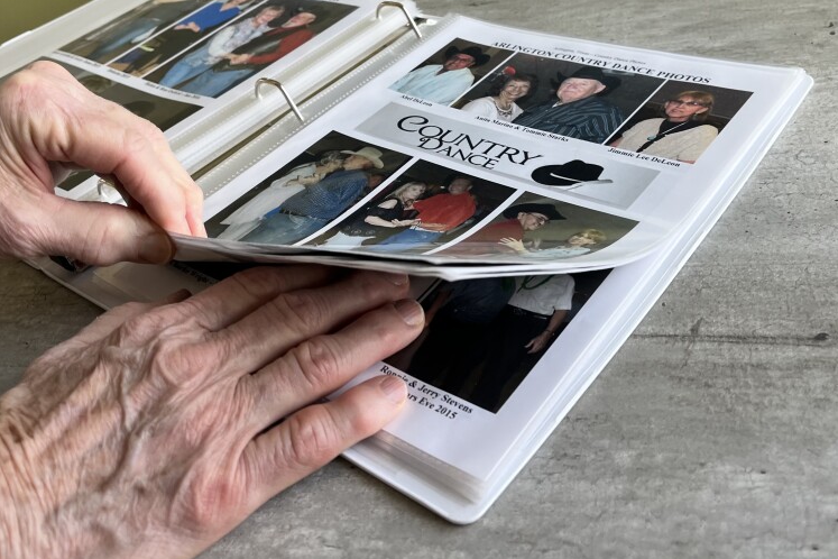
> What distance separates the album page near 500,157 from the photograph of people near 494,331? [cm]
From the album page near 500,157 to the photograph of people near 494,331 it is 9 cm.
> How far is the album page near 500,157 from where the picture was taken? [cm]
The camera is separated from the album page near 500,157 by 46 cm.
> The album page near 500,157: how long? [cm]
The true length of the album page near 500,157, not its pixel size, is 26 cm.
